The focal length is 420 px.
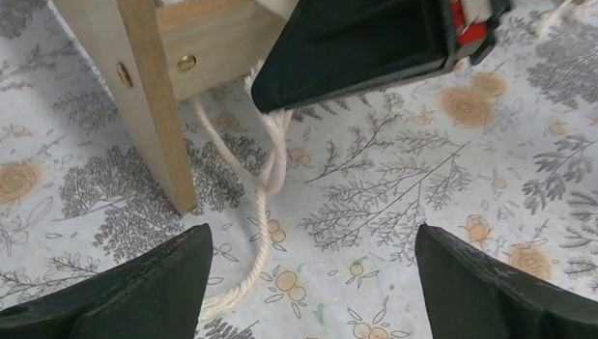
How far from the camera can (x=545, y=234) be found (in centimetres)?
27.3

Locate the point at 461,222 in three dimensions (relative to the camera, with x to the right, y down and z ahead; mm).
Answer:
(110, 36, 274)

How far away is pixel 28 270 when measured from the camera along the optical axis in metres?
0.234

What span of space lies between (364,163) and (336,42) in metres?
0.144

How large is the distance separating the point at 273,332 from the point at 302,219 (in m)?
0.073

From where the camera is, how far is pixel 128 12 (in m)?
0.149

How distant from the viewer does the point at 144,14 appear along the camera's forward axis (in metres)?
0.152

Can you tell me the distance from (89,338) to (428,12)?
0.441 feet

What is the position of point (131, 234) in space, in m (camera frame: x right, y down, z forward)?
(-0.100, 0.039, 0.251)

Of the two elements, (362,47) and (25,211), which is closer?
(362,47)

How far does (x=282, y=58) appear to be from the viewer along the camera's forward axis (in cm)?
17.4

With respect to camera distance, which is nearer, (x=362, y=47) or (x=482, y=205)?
(x=362, y=47)

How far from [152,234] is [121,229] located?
0.019 metres

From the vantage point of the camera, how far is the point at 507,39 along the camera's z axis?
0.405 meters

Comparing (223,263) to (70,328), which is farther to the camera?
(223,263)

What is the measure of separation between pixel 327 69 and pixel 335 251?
127 mm

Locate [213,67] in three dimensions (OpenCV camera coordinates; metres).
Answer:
(-0.043, -0.052, 0.216)

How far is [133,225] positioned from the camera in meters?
0.255

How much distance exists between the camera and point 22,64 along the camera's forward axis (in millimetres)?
328

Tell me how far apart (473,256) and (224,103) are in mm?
248

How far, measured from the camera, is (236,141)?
0.984 feet

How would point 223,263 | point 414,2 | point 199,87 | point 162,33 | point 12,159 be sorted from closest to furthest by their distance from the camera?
point 414,2 < point 162,33 < point 199,87 < point 223,263 < point 12,159

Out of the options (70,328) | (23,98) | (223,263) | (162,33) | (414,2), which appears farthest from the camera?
(23,98)
